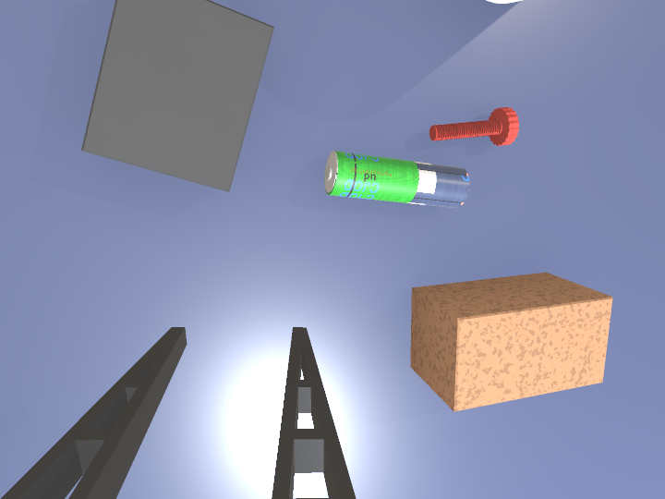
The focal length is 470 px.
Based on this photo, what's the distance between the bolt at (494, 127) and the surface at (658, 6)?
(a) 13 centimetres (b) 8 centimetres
a
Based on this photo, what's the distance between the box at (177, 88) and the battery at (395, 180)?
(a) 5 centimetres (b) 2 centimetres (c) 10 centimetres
c
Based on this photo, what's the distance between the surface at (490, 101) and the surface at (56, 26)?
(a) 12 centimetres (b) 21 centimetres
b
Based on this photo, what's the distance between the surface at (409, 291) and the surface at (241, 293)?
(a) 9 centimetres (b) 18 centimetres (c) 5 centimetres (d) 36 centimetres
a
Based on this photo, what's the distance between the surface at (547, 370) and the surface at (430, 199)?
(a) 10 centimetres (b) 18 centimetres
a
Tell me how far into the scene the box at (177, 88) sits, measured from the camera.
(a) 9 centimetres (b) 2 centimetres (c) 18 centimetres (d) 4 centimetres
c
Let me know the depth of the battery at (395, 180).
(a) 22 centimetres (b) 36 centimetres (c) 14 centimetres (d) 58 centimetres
a
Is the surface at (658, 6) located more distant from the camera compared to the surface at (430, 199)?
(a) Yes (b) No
a
